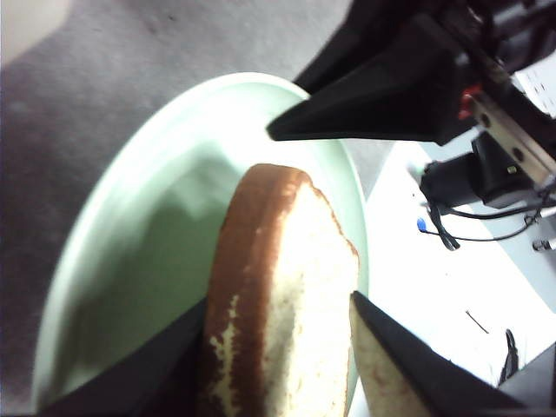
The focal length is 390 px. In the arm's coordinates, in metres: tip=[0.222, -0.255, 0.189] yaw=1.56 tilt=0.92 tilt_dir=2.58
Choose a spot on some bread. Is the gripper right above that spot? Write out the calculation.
Bread: at (278, 304)
Going straight down, the gripper lands at: (287, 303)
Gap right in the image: about -0.019 m
Gap up in the image: about -0.005 m
Image right, in the arm's axes = (cos(yaw), sin(yaw)) = (cos(1.56), sin(1.56)) = (0.011, 1.000)
Image up, in the arm's axes = (-sin(yaw), cos(yaw)) = (-1.000, 0.011)
Move = gap right * image right + gap up * image up = -0.019 * (0.011, 1.000) + (-0.005) * (-1.000, 0.011) = (0.005, -0.019) m
Goal = tip + move = (0.222, -0.255) + (0.005, -0.019) = (0.227, -0.274) m
Distance to move = sqrt(0.005^2 + (-0.019)^2) = 0.01965 m
Lined up (within 0.02 m)? 0.01965 < 0.02, so yes
